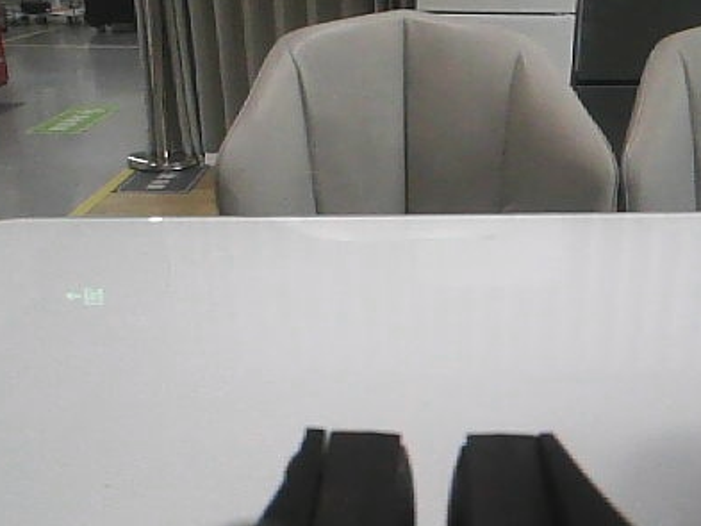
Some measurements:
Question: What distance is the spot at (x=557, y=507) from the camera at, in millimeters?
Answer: 94 millimeters

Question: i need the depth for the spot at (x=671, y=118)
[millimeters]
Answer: 1081 millimeters

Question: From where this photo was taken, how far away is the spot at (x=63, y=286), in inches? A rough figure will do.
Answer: 28 inches

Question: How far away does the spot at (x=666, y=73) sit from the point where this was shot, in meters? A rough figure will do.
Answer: 1.10 meters

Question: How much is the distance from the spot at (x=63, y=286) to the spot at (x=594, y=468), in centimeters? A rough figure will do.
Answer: 46 centimeters

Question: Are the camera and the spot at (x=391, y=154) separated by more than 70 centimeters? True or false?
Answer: true

